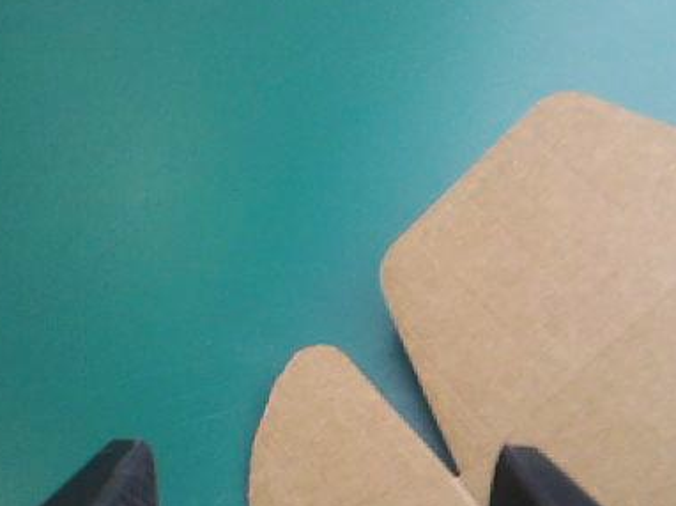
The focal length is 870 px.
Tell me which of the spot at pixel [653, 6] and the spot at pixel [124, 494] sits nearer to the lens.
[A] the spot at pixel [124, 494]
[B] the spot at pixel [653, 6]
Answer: [A]
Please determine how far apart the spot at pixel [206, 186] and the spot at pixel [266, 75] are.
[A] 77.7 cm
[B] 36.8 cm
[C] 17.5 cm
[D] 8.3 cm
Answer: [D]
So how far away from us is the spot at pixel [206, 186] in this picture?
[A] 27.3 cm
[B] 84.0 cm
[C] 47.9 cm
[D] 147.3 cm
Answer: [C]
